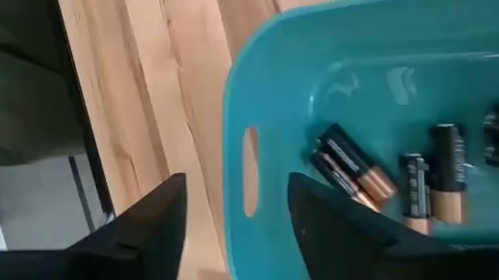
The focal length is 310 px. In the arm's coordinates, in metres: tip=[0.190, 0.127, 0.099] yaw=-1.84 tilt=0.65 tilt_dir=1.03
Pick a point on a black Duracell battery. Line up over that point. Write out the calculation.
Black Duracell battery: at (414, 166)
Where the gripper would land: (323, 138)
Error right in the picture ≈ 0.046 m
Error up in the picture ≈ -0.010 m
Picture right, in the arm's axes = (cos(yaw), sin(yaw)) = (cos(-1.84), sin(-1.84)) = (-0.266, -0.964)
Picture up, in the arm's axes = (-sin(yaw), cos(yaw)) = (0.964, -0.266)
Move = error right × picture right + error up × picture up = 0.046 × (-0.266, -0.964) + (-0.010) × (0.964, -0.266) = (-0.022, -0.042) m
New position = tip + move = (0.190, 0.127) + (-0.022, -0.042) = (0.168, 0.085) m
Length of the move = √((-0.022)² + (-0.042)²) = 0.047 m
Already lined up (within 0.02 m)? 0.047 ≥ 0.02, so no
